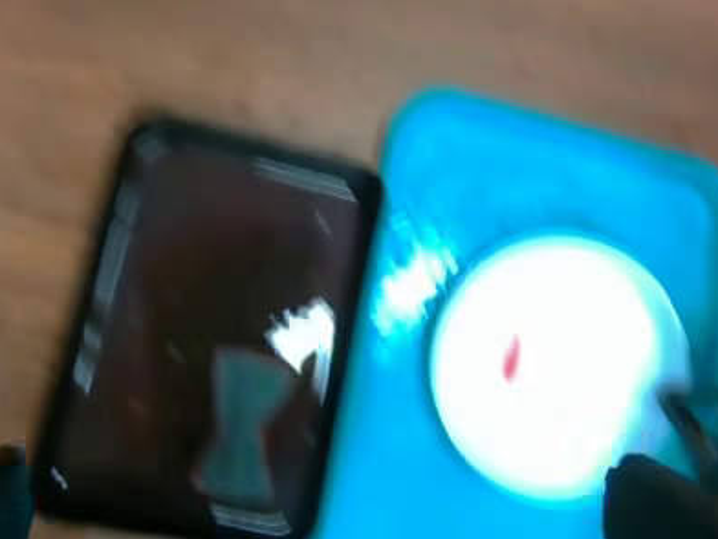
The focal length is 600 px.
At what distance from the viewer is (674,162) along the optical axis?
0.514 metres

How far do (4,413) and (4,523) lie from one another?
1.167ft

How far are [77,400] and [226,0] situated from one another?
316 mm

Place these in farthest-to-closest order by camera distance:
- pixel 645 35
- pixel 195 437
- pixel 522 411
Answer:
pixel 645 35
pixel 522 411
pixel 195 437

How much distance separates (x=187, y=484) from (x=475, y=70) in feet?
1.268

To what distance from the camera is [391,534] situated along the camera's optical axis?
428 millimetres

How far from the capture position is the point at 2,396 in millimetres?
383

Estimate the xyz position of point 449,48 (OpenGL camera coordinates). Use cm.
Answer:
(7.3, 18.0, -49.0)

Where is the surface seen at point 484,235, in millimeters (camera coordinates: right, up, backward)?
(97, 26, -471)

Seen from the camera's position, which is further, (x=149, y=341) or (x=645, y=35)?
(x=645, y=35)

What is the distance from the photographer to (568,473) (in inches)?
18.08

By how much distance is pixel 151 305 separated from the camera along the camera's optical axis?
41.0 cm

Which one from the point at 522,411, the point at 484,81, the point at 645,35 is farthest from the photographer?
the point at 645,35

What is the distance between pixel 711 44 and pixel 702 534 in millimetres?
591

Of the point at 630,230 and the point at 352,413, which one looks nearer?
the point at 352,413

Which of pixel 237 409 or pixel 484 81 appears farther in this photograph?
pixel 484 81

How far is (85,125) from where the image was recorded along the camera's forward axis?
0.418 meters

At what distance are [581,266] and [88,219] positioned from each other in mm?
377

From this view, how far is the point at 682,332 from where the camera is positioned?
496mm

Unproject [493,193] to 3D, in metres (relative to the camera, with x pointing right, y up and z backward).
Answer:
(0.105, 0.060, -0.477)

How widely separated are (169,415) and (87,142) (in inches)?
8.02

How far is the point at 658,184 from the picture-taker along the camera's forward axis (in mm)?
508

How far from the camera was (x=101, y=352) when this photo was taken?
39.9 cm
